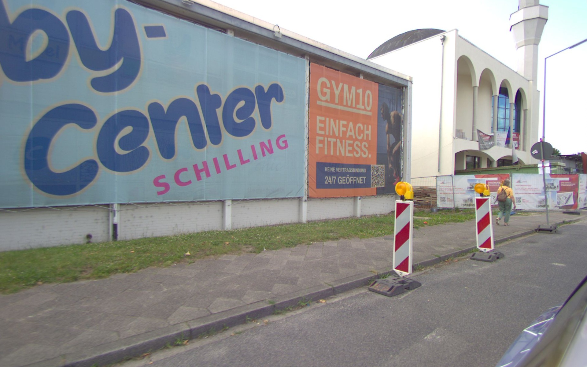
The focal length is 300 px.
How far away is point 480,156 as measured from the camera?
2934 centimetres

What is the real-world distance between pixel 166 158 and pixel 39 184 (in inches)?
130

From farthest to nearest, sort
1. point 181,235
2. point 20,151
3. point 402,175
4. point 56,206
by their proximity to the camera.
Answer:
point 402,175, point 181,235, point 56,206, point 20,151

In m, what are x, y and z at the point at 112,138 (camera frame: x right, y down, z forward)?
(-5.23, -1.19, 8.98)

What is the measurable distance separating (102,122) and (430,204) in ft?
56.5

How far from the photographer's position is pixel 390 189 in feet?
57.4

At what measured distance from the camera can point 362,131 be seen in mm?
15862

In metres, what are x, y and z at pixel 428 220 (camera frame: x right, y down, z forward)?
(4.62, 1.31, 10.10)

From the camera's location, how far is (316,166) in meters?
14.0

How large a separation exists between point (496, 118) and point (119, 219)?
99.0ft

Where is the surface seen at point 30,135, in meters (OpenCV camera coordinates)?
(-6.75, -1.12, 7.92)

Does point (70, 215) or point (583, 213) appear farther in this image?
point (583, 213)

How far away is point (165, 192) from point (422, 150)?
64.5 feet

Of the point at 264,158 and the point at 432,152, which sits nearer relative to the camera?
the point at 264,158

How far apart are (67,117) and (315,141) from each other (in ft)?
30.1

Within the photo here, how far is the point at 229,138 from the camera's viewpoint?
445 inches

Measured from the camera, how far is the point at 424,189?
72.7 feet

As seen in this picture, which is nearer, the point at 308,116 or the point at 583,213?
the point at 308,116

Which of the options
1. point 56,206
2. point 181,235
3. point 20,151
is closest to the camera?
point 20,151

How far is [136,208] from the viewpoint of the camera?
9748mm

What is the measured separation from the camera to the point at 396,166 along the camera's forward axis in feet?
58.6

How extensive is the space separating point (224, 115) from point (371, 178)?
8.93m

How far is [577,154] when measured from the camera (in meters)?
40.1
